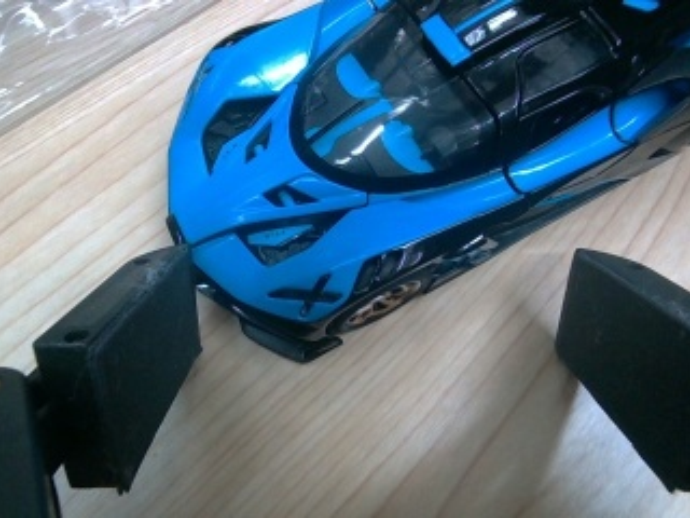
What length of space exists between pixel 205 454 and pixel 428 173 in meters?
0.070

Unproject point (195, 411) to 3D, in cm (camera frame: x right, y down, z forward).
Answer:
(-3.1, 3.2, 9.7)

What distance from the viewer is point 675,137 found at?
0.099 metres

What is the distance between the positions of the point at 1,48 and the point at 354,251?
0.426 feet

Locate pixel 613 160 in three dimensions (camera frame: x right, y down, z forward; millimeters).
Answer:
(52, -19, 92)

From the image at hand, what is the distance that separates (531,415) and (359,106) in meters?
0.072

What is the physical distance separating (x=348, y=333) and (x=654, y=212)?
0.083 meters

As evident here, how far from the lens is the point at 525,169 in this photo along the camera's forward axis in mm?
86

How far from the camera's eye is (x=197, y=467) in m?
0.093

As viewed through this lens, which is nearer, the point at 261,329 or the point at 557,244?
the point at 261,329

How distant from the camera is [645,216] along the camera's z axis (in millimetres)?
117

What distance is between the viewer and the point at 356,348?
10.3 cm

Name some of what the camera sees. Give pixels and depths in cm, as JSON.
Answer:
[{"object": "car", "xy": [365, 162], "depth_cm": 8.3}]

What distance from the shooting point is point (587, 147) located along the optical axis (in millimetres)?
83

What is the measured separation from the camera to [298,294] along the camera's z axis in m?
0.083

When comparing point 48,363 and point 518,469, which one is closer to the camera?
point 48,363

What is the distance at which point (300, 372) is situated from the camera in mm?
101
